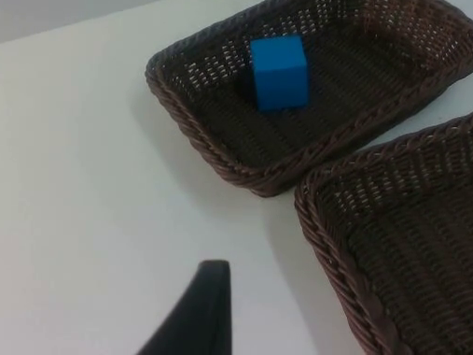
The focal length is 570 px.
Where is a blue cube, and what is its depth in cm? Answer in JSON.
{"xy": [279, 72], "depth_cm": 52.2}
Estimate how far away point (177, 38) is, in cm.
66.5
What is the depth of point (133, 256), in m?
0.488
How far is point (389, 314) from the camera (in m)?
0.426
